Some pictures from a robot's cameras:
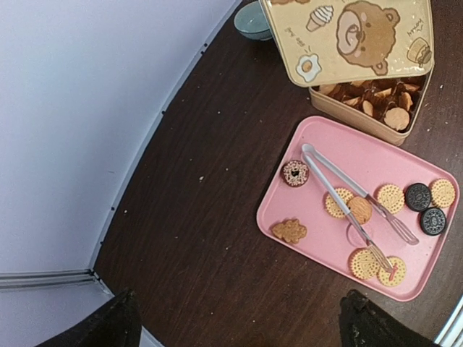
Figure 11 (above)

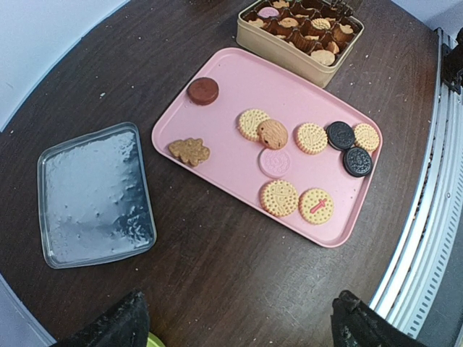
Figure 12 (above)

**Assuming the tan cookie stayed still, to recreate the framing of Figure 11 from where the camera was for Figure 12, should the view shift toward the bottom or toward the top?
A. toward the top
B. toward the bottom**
A

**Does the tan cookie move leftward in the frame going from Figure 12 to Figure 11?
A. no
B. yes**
A

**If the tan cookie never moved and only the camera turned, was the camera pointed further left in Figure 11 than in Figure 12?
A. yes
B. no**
A

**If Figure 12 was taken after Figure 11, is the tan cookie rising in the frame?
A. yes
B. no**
A

